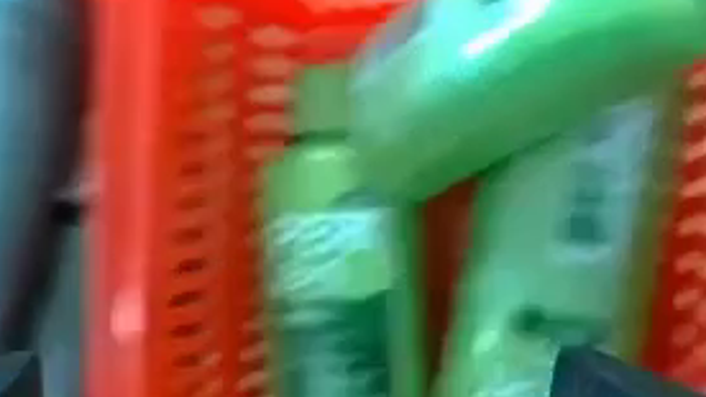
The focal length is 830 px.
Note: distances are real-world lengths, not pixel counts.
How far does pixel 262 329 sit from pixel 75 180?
0.057 metres

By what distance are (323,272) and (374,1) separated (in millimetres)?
63

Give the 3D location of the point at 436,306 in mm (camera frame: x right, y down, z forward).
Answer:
(18, 25, 196)

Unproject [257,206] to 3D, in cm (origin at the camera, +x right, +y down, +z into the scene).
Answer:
(-2.3, 0.2, 19.6)

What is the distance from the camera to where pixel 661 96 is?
163 mm

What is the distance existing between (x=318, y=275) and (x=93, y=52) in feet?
0.236

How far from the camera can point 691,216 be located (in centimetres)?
17.2

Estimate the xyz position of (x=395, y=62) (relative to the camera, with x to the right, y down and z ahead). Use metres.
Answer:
(0.007, -0.025, 0.159)

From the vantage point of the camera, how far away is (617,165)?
0.161 metres

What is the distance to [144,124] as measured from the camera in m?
0.170

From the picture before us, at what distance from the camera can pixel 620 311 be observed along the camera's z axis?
16.2cm

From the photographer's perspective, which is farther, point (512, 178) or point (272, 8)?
point (272, 8)

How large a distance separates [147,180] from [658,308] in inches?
4.22

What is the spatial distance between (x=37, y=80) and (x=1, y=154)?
0.71 inches

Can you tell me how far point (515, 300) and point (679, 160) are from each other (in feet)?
0.138

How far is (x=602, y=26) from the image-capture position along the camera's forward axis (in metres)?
0.123

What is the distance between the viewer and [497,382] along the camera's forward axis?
0.539 feet

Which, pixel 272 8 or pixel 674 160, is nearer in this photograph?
pixel 674 160

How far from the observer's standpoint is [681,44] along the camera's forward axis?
121 mm

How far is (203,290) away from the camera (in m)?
0.184

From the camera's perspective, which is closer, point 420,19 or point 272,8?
point 420,19
